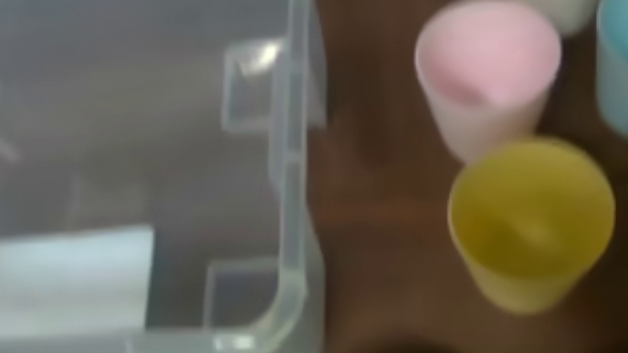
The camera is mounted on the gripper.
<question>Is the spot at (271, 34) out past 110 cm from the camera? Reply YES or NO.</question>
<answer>NO</answer>
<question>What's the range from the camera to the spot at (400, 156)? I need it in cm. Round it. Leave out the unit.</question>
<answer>45</answer>
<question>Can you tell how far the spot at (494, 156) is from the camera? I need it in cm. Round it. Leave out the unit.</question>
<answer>34</answer>
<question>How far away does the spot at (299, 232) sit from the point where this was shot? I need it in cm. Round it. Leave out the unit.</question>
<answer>29</answer>
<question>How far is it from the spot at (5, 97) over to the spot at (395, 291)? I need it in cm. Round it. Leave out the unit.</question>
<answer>35</answer>
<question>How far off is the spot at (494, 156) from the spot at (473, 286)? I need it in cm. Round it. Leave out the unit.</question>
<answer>9</answer>
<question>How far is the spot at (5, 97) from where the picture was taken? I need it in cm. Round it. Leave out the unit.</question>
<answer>55</answer>
